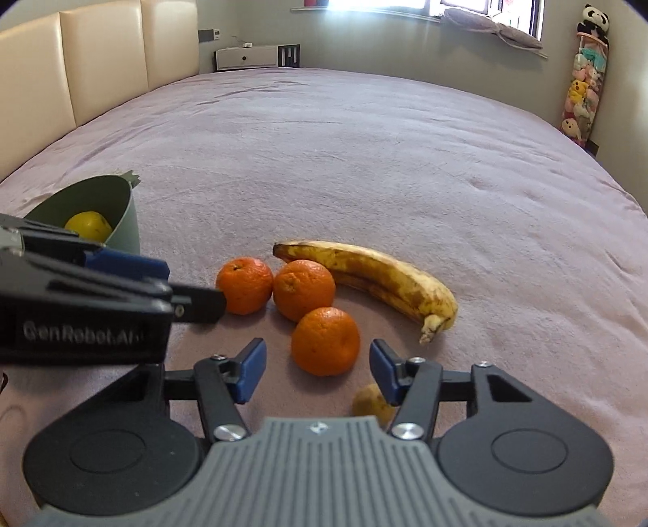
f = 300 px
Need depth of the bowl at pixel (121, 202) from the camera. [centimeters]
Roughly 25.3cm.
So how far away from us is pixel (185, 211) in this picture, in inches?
Roughly 13.2in.
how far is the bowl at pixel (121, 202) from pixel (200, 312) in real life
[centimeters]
Roughly 20.8cm.
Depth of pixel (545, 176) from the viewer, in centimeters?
Roughly 47.1cm.
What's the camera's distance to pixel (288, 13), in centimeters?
Roughly 157.9cm.
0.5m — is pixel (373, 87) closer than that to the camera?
No.
